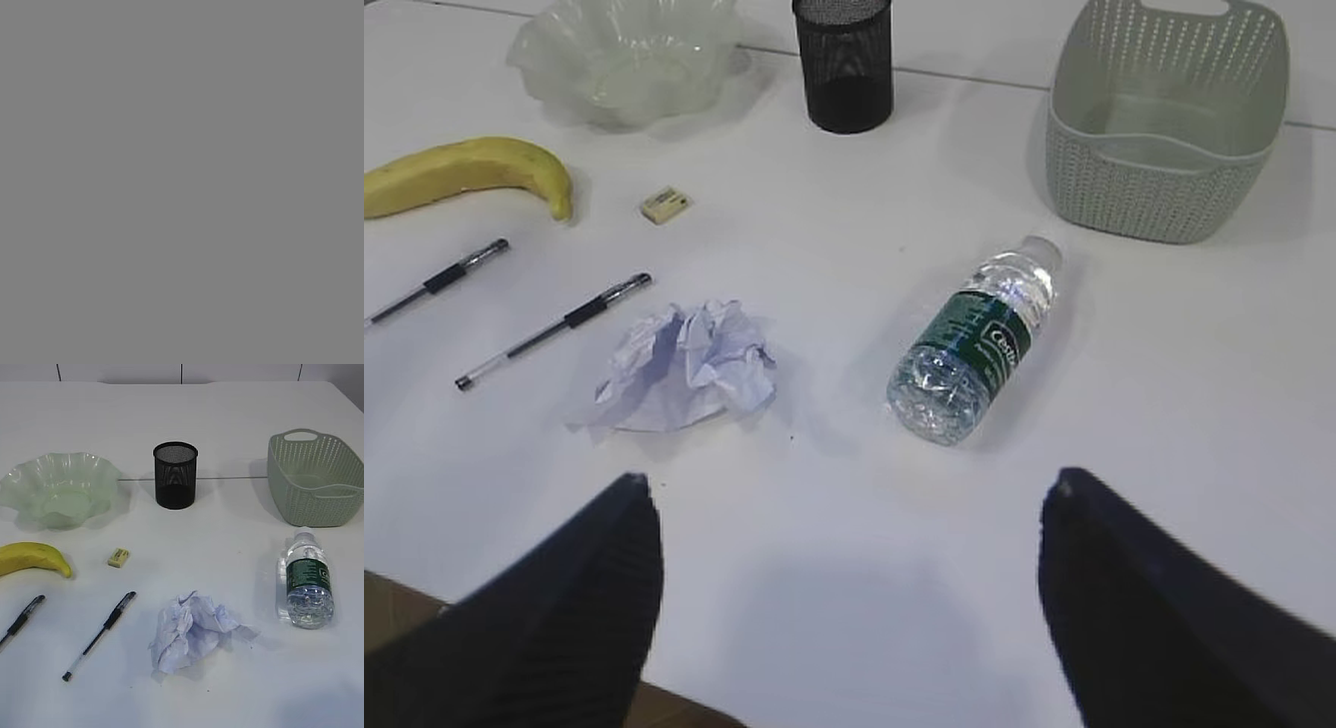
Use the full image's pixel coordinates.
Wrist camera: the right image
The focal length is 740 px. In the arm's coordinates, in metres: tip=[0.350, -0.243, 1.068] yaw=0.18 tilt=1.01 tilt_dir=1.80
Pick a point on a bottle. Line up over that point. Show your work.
Bottle: at (975, 341)
Going straight down, the gripper lands at: (886, 715)
Offset right in the image ≈ 0.062 m
Offset up in the image ≈ 0.191 m
Image right, in the arm's axes = (cos(yaw), sin(yaw)) = (cos(0.18), sin(0.18)) = (0.984, 0.179)
Image up, in the arm's axes = (-sin(yaw), cos(yaw)) = (-0.179, 0.984)
Move = offset right * image right + offset up * image up = 0.062 * (0.984, 0.179) + 0.191 * (-0.179, 0.984) = (0.027, 0.199) m
Goal = tip + move = (0.350, -0.243) + (0.027, 0.199) = (0.377, -0.044) m
Distance to move = sqrt(0.027^2 + 0.199^2) = 0.201 m
Lined up to begin with (within 0.02 m)? 0.201 >= 0.02, so no
